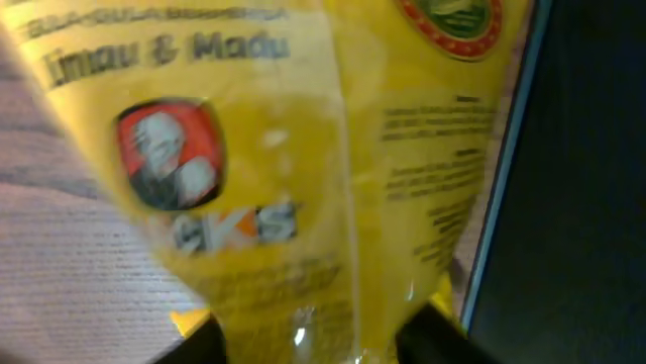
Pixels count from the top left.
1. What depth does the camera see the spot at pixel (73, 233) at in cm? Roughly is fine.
About 11 centimeters.
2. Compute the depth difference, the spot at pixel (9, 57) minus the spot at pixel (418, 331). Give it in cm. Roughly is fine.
About 2 centimeters further away.
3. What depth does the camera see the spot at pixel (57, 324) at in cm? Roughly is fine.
Roughly 12 centimeters.
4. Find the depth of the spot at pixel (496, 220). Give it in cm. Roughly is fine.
12 centimeters, roughly.
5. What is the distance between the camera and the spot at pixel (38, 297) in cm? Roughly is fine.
Estimated at 12 centimeters.
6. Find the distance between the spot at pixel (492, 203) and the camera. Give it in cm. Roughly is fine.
It's roughly 11 centimeters from the lens.
